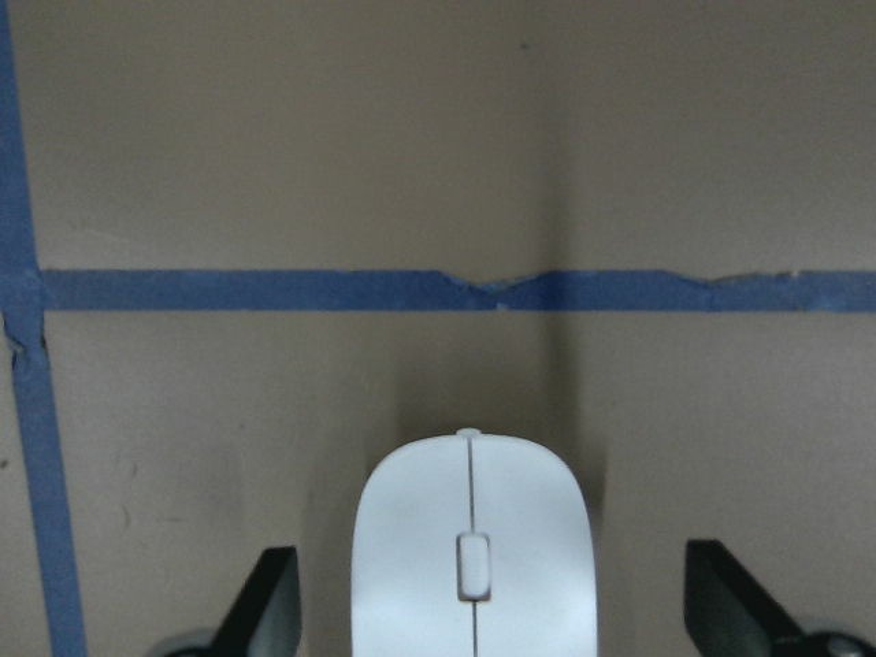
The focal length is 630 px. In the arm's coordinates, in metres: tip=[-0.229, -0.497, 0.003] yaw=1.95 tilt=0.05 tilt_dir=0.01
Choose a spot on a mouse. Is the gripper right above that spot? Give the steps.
Mouse: pixel (472, 564)
Where the gripper would land: (489, 562)
Offset right in the picture ≈ -0.005 m
Offset up in the picture ≈ 0.006 m
Picture right, in the arm's axes = (cos(yaw), sin(yaw)) = (cos(1.95), sin(1.95)) = (-0.370, 0.929)
Picture up, in the arm's axes = (-sin(yaw), cos(yaw)) = (-0.929, -0.370)
Move = offset right × picture right + offset up × picture up = -0.005 × (-0.370, 0.929) + 0.006 × (-0.929, -0.370) = (-0.004, -0.007) m
Target = tip + move = (-0.229, -0.497) + (-0.004, -0.007) = (-0.233, -0.504) m
Distance to move = √((-0.004)² + (-0.007)²) = 0.008 m
Lined up (within 0.02 m)? 0.008 < 0.02, so yes
